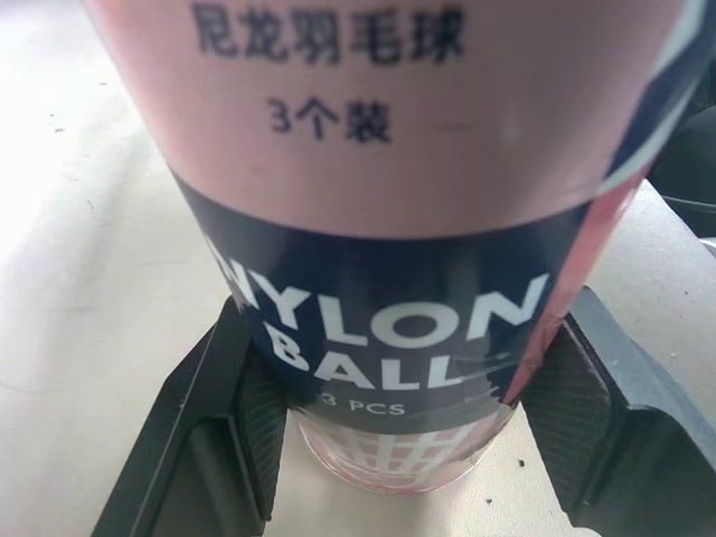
Q1. Which one is deeper in the image, the spot at pixel (x=78, y=434) or the spot at pixel (x=517, y=371)? Use a full sentence.
A1. Of the spot at pixel (x=517, y=371) and the spot at pixel (x=78, y=434), the camera is farther from the spot at pixel (x=78, y=434).

Q2. Between the spot at pixel (x=356, y=495) and the spot at pixel (x=697, y=254), which is at greater depth? Use a full sentence.
A2. Looking at the spot at pixel (x=356, y=495) and the spot at pixel (x=697, y=254), the one further back is the spot at pixel (x=697, y=254).

Q3. Tell me the distance from the viewpoint to the spot at pixel (x=536, y=149). Use a full sentence.
A3. Relative to the camera, the spot at pixel (x=536, y=149) sits at a depth of 4.0 centimeters.

